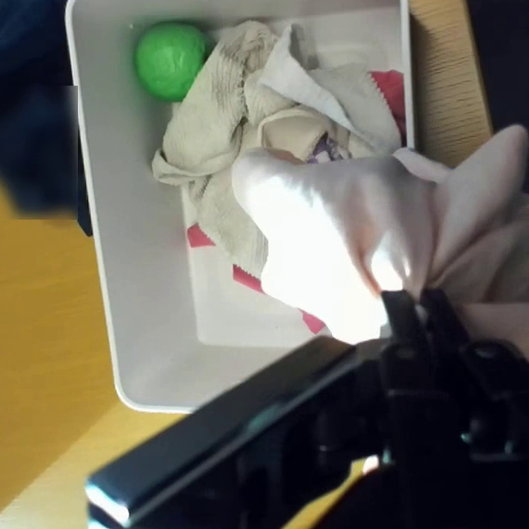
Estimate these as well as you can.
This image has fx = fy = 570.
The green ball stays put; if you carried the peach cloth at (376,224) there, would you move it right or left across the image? Left
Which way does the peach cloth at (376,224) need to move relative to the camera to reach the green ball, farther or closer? Farther
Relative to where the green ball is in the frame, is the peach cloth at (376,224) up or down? Down
